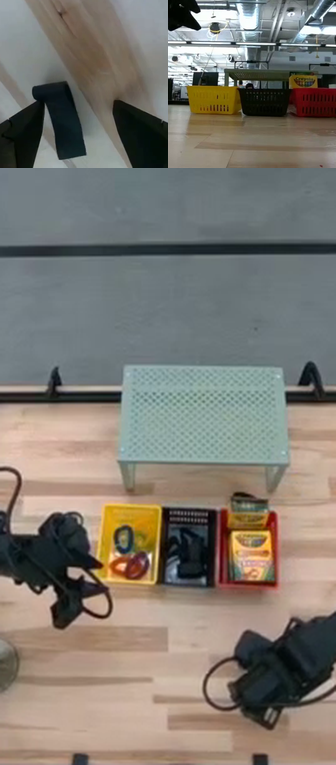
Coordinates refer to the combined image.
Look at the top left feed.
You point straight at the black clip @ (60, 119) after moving 13 millimetres left and 5 millimetres down.
